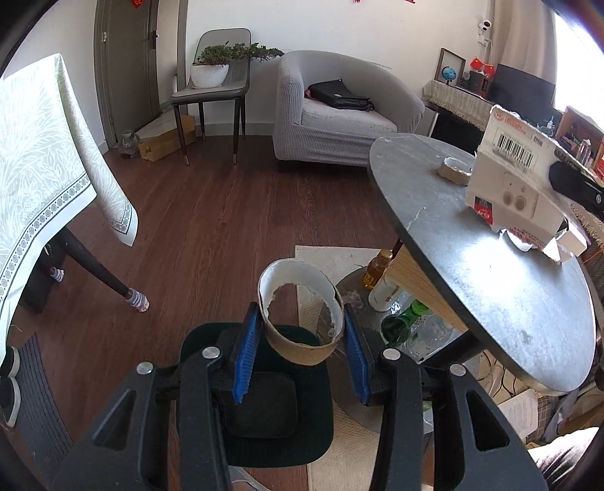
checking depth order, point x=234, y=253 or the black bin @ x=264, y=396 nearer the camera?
The black bin @ x=264, y=396
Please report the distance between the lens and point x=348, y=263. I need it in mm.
813 mm
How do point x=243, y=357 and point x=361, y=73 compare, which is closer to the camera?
Point x=243, y=357
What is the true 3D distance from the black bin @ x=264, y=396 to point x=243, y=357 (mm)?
524 mm
